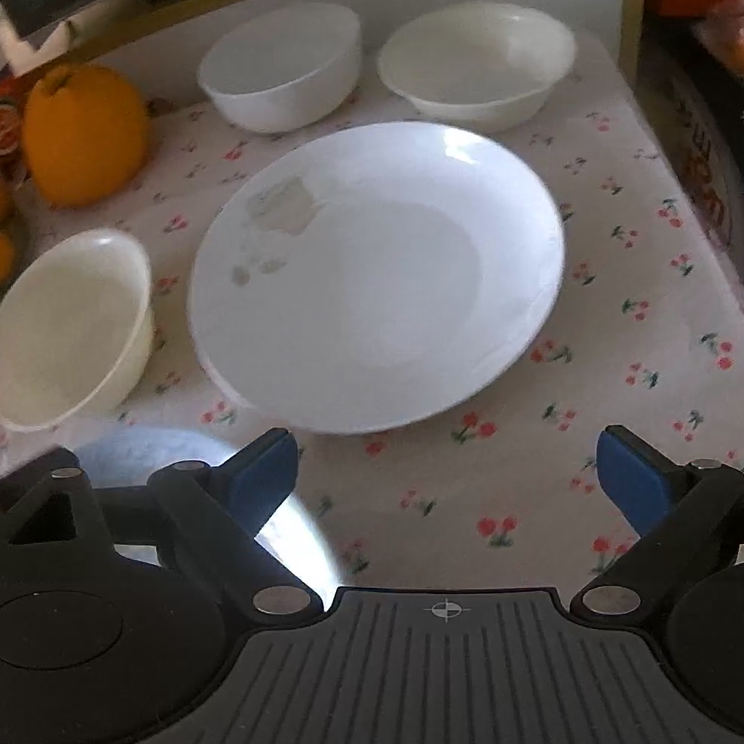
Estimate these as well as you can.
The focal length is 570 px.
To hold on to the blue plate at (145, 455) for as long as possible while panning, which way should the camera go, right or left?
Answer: Left
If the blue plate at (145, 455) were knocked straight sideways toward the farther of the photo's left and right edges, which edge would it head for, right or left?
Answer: Right
